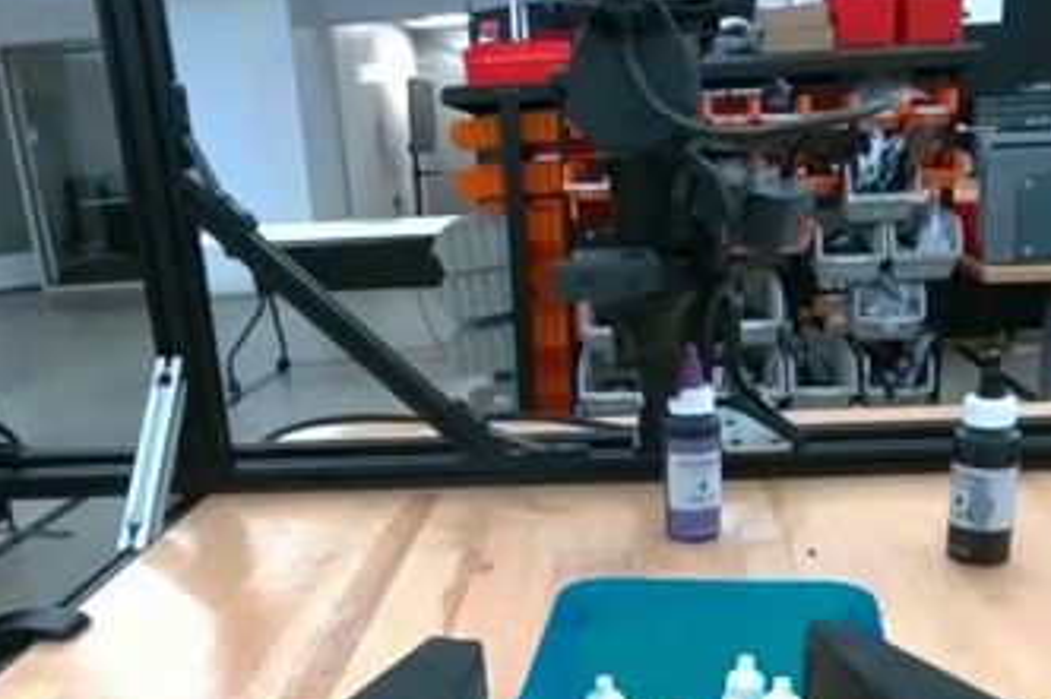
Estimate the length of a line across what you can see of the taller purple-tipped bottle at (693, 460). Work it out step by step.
True span ≈ 12.9 cm
Opposite edges: (693, 349), (693, 542)
Span in pixels = 542 - 349 = 193 px
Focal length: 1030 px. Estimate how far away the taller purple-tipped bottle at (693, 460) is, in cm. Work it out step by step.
Distance from the camera = focal length × true span / span in pixels = 1030 × 12.9 / 193 = 68.8 cm
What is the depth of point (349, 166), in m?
4.645
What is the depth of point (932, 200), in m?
2.541
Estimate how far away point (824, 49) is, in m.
2.236
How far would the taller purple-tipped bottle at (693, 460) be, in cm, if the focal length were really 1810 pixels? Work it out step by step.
Distance from the camera = focal length × true span / span in pixels = 1810 × 12.9 / 193 = 121.0 cm
